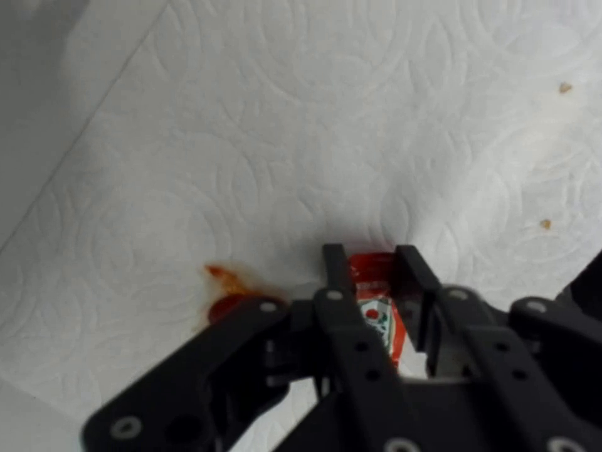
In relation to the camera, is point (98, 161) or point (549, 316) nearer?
point (549, 316)

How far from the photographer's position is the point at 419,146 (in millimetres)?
170

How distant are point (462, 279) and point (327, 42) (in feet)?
0.336

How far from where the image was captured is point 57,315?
17.7 centimetres

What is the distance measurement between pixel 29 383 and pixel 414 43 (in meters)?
0.198

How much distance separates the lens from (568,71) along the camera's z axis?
16.7 cm

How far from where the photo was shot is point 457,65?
16.5cm

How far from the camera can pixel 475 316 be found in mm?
117

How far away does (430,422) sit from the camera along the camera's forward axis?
0.280 ft

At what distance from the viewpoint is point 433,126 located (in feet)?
0.554

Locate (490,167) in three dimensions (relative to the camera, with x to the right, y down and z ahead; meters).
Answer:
(0.070, -0.022, 0.173)

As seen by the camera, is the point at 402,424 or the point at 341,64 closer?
the point at 402,424

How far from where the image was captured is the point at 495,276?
18.1 centimetres

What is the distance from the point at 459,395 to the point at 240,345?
0.154 ft

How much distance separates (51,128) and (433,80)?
5.40 inches

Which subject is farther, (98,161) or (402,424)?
(98,161)

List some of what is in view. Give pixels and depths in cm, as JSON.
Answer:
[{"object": "red sachet", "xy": [372, 276], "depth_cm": 17.3}]

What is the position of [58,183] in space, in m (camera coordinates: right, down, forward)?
(-0.089, -0.016, 0.166)
